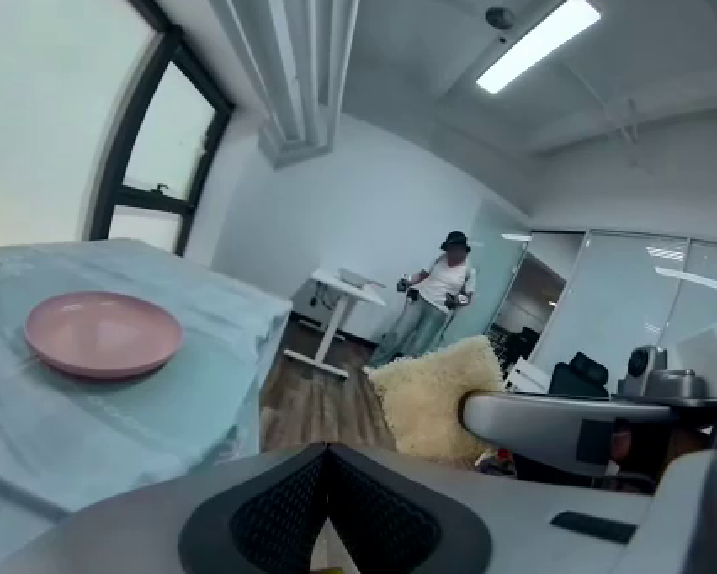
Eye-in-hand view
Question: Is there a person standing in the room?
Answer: Yes, there is.

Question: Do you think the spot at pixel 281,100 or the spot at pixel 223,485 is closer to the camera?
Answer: I'd say the spot at pixel 223,485.

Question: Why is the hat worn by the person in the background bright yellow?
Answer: The hat is not bright yellow; it is black.

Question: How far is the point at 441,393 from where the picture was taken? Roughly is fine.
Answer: It's roughly 14cm from the lens.

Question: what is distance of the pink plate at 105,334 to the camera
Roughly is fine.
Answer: 29cm, roughly.

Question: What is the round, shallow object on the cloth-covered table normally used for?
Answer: Serving or holding food

